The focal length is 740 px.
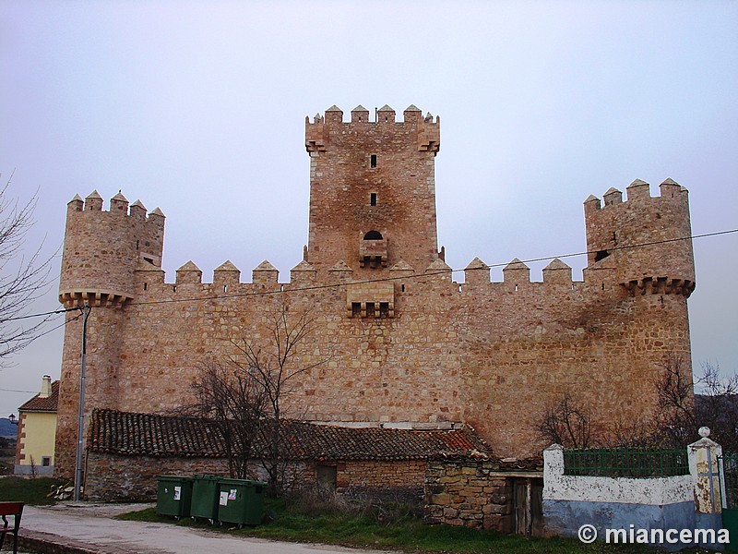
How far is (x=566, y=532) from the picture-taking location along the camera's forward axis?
37.1ft

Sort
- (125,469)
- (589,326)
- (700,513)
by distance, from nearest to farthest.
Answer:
(700,513) → (125,469) → (589,326)

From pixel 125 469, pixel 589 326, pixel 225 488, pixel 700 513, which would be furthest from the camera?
pixel 589 326

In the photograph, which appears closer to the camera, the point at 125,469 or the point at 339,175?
the point at 125,469

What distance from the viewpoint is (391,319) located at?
23.5 m

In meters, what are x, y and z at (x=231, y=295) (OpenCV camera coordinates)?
(-4.46, 0.61, 23.86)

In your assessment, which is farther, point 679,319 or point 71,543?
point 679,319

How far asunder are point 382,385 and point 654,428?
26.5ft

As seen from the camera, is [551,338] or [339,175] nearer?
[551,338]

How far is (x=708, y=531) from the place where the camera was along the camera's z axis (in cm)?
1077

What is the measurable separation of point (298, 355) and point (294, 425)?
2.54 meters

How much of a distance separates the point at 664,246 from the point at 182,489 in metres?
15.6

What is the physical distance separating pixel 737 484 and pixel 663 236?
12595 mm

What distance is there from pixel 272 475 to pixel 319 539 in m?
4.88

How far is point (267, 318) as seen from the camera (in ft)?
77.5

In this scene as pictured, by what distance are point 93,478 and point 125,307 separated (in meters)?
6.67

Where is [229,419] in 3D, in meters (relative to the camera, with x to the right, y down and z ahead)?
(-3.73, 3.80, 19.67)

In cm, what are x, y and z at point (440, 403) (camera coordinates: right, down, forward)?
(222, 393, 2288)

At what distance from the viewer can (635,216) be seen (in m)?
23.0

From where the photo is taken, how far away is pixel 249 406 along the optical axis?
19000 mm

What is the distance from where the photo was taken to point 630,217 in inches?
909

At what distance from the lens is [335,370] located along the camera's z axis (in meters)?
23.2

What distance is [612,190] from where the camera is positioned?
2397 centimetres
